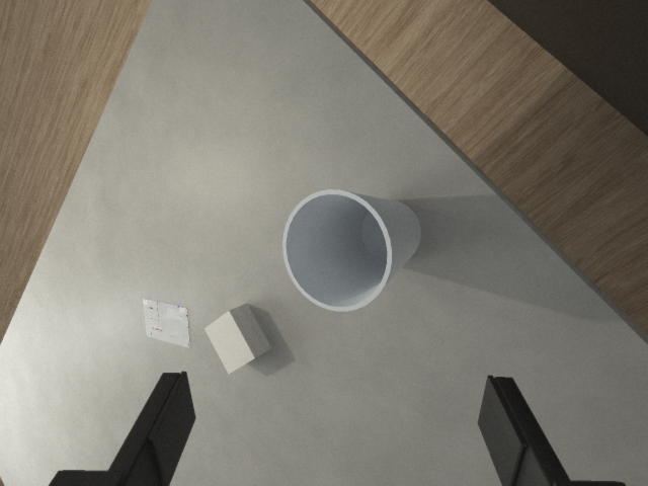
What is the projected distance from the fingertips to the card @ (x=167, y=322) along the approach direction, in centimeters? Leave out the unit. 31.8
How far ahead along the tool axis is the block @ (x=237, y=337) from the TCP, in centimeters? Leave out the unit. 23.3
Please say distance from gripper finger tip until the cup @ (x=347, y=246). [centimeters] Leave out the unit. 20.6
